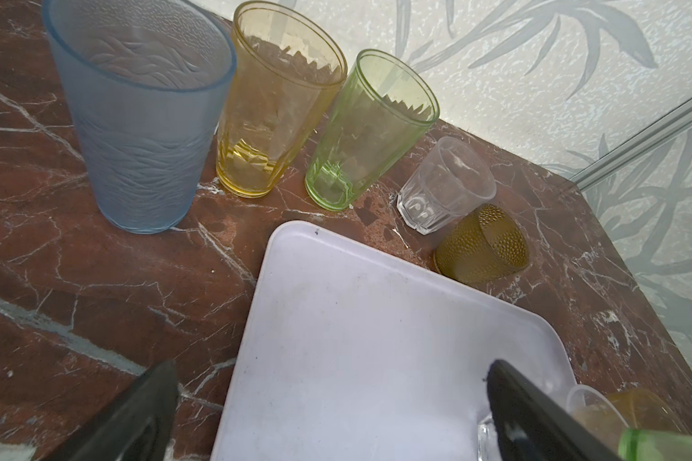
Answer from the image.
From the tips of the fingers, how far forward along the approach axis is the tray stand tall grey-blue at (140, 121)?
about 0.086m
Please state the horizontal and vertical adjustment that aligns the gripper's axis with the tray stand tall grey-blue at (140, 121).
0.093m left, 0.054m up
